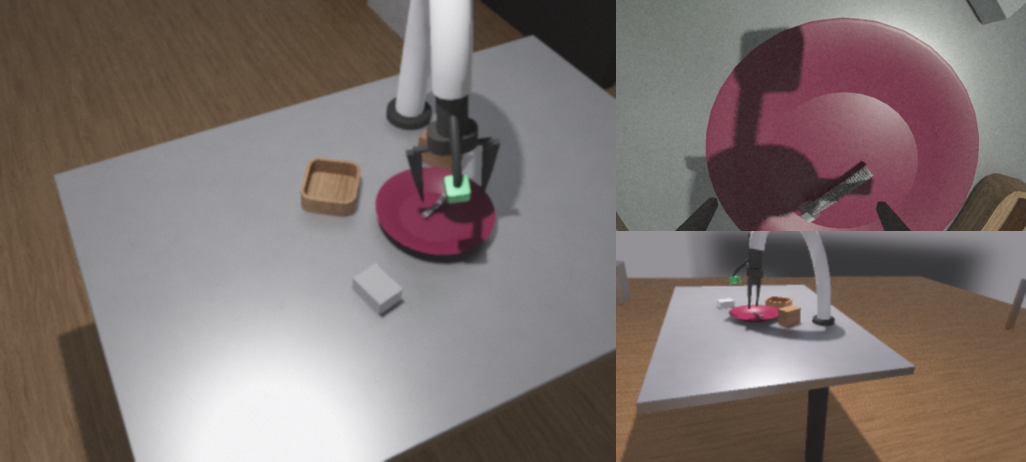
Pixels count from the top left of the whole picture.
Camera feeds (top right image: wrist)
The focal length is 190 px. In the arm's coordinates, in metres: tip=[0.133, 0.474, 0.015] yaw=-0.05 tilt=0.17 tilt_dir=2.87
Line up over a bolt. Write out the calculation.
Bolt: at (834, 195)
Going straight down, the gripper lands at: (808, 170)
Offset right in the picture: about 0.022 m
Offset up in the picture: about -0.011 m
Picture right, in the arm's axes = (cos(yaw), sin(yaw)) = (cos(-0.05), sin(-0.05)) = (0.999, -0.050)
Picture up, in the arm's axes = (-sin(yaw), cos(yaw)) = (0.050, 0.999)
Move = offset right * picture right + offset up * picture up = 0.022 * (0.999, -0.050) + (-0.011) * (0.050, 0.999) = (0.021, -0.012) m
Target = tip + move = (0.133, 0.474) + (0.021, -0.012) = (0.154, 0.462) m
Distance to move = sqrt(0.021^2 + (-0.012)^2) = 0.024 m
Lined up to begin with (within 0.02 m)? 0.024 >= 0.02, so no
